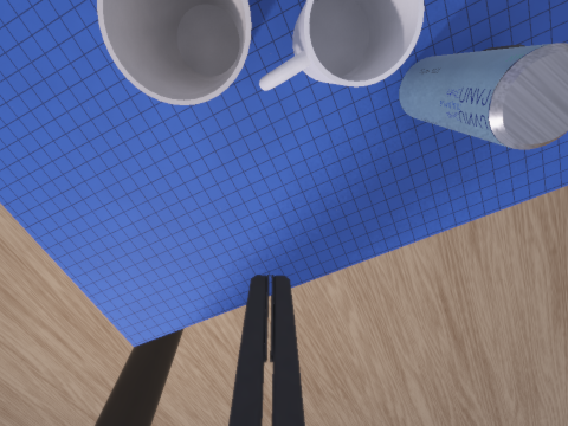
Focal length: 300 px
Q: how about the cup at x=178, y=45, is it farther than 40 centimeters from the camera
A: no
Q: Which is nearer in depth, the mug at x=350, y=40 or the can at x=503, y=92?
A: the can
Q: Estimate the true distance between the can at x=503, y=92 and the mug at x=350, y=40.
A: 14.3 centimeters
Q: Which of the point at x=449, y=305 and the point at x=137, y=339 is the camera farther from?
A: the point at x=449, y=305
